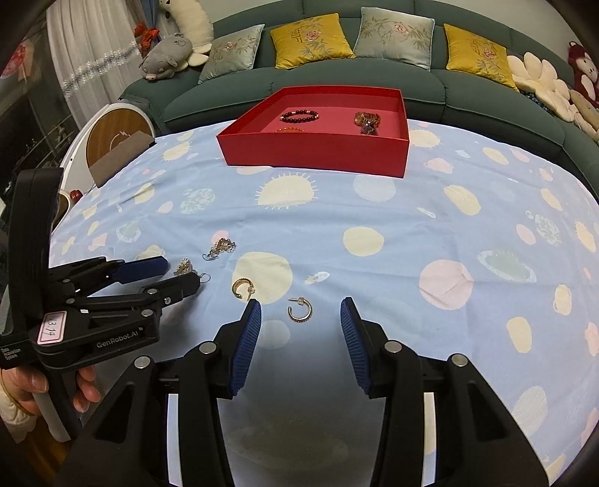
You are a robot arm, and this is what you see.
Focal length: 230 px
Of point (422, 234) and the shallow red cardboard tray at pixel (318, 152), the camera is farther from the shallow red cardboard tray at pixel (318, 152).
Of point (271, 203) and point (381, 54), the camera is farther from point (381, 54).
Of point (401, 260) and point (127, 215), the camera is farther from point (127, 215).
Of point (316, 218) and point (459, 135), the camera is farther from point (459, 135).
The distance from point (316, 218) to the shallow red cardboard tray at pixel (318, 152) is 3in.
